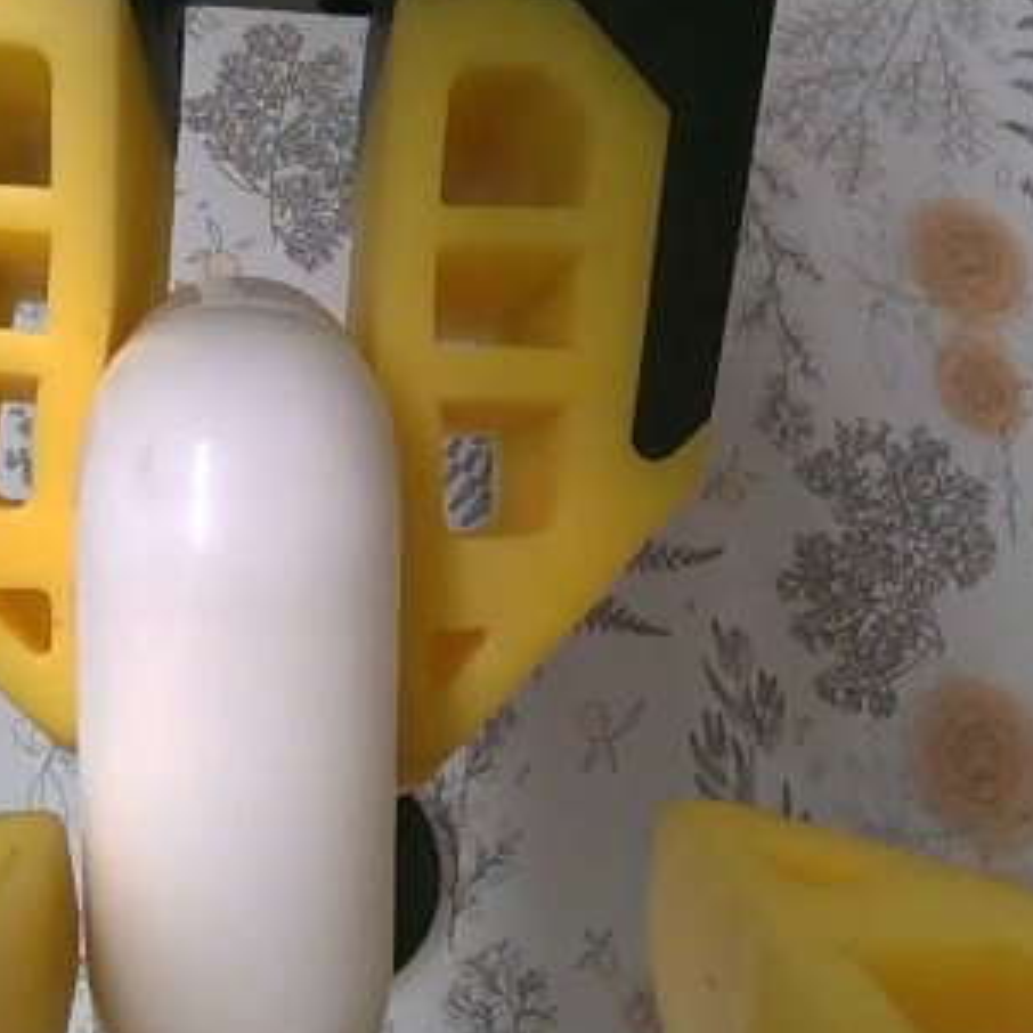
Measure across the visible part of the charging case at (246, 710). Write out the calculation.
Actual size ≈ 2.0 cm
Edges: (81, 717), (396, 705)
Size in the image = √((396 - 81)² + (717 - 705)²) = 315 px
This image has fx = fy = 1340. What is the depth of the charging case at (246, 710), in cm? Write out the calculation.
Distance from the camera = focal length × actual size / size in the image = 1340 × 2.0 / 315 = 8.5 cm
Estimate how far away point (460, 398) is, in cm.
9.7
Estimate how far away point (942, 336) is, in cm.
38.4
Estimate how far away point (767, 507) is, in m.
0.350
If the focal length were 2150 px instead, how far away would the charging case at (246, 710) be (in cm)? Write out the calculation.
Distance from the camera = focal length × actual size / size in the image = 2150 × 2.0 / 315 = 13.7 cm
